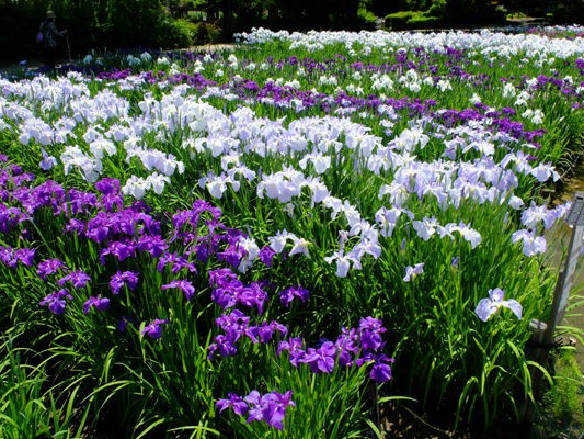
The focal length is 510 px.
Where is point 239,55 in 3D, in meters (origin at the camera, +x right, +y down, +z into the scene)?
(-1.06, -3.32, 10.26)

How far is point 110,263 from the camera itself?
2809mm

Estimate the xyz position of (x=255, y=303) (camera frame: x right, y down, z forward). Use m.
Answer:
(-0.16, 0.37, 2.22)

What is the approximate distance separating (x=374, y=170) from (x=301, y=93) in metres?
3.21

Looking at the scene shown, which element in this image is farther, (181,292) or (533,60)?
(533,60)

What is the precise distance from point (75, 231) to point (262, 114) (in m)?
3.10

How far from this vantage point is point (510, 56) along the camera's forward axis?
10.4 m

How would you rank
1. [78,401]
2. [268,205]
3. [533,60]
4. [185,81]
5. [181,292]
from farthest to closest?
[533,60] → [185,81] → [268,205] → [78,401] → [181,292]

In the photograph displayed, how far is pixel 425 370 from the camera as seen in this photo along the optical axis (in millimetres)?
2546

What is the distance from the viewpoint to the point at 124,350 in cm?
252

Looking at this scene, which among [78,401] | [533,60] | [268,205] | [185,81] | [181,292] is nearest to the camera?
[181,292]

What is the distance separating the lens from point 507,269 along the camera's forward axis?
2.56 metres

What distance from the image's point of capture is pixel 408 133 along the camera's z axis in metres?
3.36

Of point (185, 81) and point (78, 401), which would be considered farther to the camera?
point (185, 81)

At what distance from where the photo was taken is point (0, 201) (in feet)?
12.1

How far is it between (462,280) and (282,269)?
1.03m

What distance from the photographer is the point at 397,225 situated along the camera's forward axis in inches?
109

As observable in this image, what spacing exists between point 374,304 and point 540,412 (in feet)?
3.21

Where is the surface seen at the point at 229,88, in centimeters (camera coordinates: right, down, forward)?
(-80, -168, 650)

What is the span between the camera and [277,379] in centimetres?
203

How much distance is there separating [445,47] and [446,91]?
445cm

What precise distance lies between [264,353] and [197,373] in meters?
0.30

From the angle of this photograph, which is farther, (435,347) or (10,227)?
(10,227)
